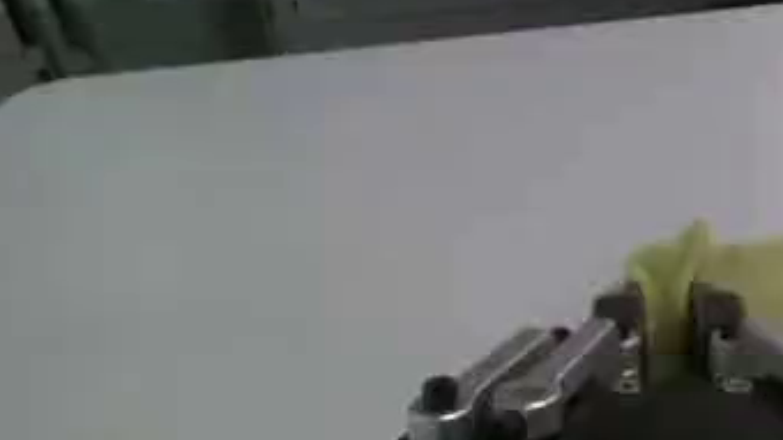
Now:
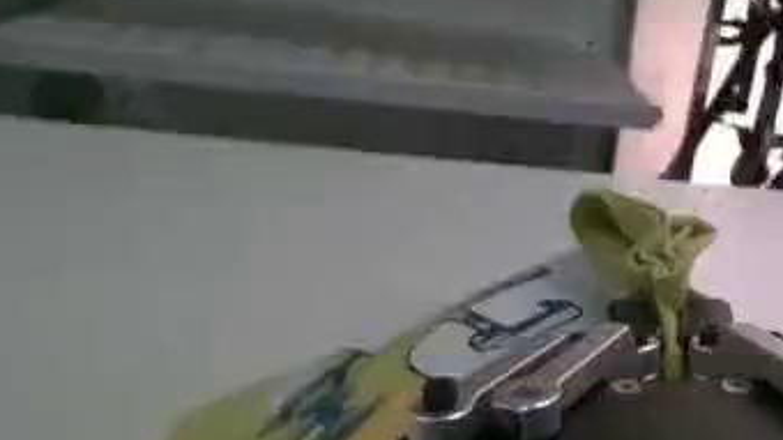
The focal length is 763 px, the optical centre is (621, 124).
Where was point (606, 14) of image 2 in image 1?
out of view
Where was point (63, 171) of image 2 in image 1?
[387, 124]
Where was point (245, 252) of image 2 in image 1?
[720, 204]
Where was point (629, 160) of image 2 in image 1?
out of view
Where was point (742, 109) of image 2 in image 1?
out of view
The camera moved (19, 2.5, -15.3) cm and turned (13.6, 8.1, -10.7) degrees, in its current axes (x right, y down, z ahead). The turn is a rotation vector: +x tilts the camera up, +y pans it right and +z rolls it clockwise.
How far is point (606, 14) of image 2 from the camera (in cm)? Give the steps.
Match in image 1: out of view, so can't triangulate
Depth ≈ 145.2 cm
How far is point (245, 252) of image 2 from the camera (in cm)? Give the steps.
Match in image 1: (720, 204)
Lens distortion: small
Corrected for the turn = (720, 204) rotated by (-13.6, -8.1, 10.7) degrees = (579, 401)
Disparity in x = 579 - 245 = 334 px
Pixels from centre = 579 - 621 = -42 px
Depth = (focal length × move right - pixels from centre × move ahead) / disparity = (763 × 19 - (-42) × (-15.3)) / 334 = (14497 - 642.6) / 334 = 13854.4 / 334 = 41.5 cm
